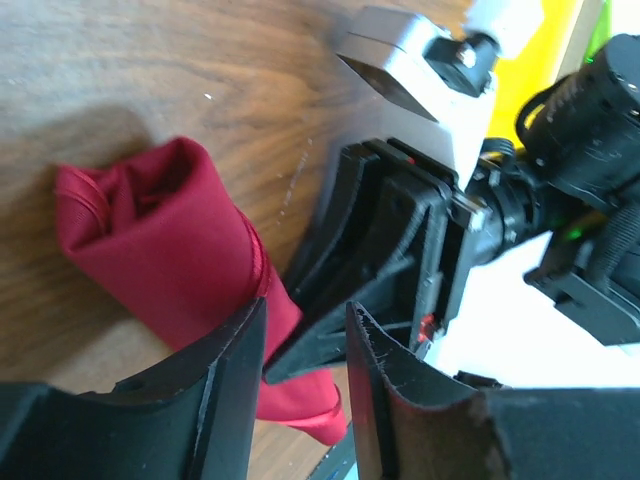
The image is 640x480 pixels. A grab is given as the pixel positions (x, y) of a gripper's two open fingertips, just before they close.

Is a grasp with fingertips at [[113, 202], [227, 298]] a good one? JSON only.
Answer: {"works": false, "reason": "finger_hits_object"}

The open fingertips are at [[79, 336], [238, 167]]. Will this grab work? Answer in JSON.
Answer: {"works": true}

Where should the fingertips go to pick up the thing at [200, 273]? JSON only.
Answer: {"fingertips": [[103, 341], [246, 196]]}

